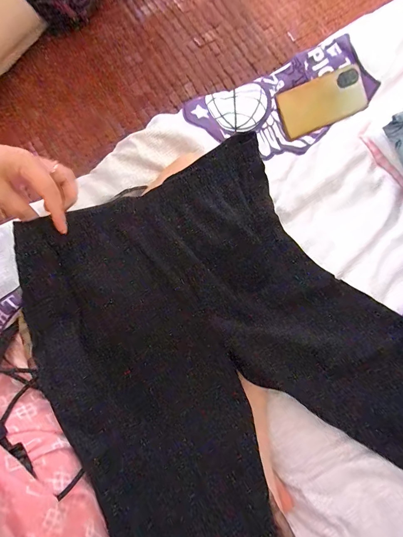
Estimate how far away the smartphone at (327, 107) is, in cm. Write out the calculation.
Edges: (280, 119), (363, 84)
True size parallel to the image plane ≈ 14.6 cm
Apparent size = √((363 - 280)² + (119 - 84)²) = 90 px
Focal length ≈ 310 px
Depth = focal length · true size / apparent size = 310 · 14.6 / 90 = 50.3 cm
